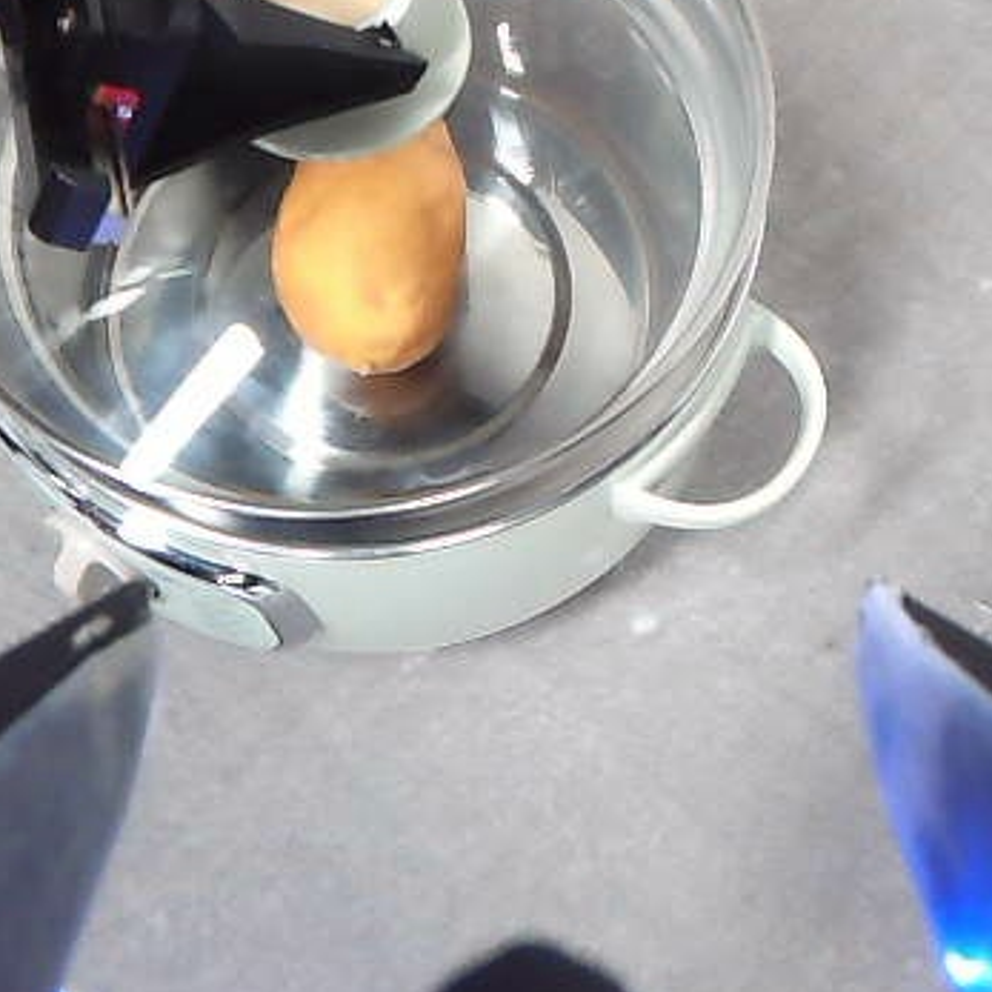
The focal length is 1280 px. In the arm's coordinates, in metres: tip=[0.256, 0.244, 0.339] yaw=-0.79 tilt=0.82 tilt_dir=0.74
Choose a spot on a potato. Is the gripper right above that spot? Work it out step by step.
Potato: pixel (370, 227)
Where the gripper would land: (456, 870)
Gap right in the image ≈ -0.033 m
Gap up in the image ≈ 0.179 m
Image right, in the arm's axes = (cos(yaw), sin(yaw)) = (cos(-0.79), sin(-0.79)) = (0.704, -0.710)
Image up, in the arm's axes = (-sin(yaw), cos(yaw)) = (0.710, 0.704)
Move = gap right × image right + gap up × image up = -0.033 × (0.704, -0.710) + 0.179 × (0.710, 0.704) = (0.104, 0.149) m
Goal = tip + move = (0.256, 0.244) + (0.104, 0.149) = (0.360, 0.393) m
Distance to move = √(0.104² + 0.149²) = 0.182 m
Lined up (within 0.02 m)? 0.182 ≥ 0.02, so no
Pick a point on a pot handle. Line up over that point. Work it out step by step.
Pot handle: pixel (633, 496)
Where the gripper would land: (456, 870)
Gap right in the image ≈ 0.046 m
Gap up in the image ≈ 0.087 m
Image right, in the arm's axes = (cos(yaw), sin(yaw)) = (cos(-0.79), sin(-0.79)) = (0.704, -0.710)
Image up, in the arm's axes = (-sin(yaw), cos(yaw)) = (0.710, 0.704)
Move = gap right × image right + gap up × image up = 0.046 × (0.704, -0.710) + 0.087 × (0.710, 0.704) = (0.094, 0.029) m
Goal = tip + move = (0.256, 0.244) + (0.094, 0.029) = (0.350, 0.273) m
Distance to move = √(0.094² + 0.029²) = 0.098 m
Already lined up (within 0.02 m)? 0.098 ≥ 0.02, so no
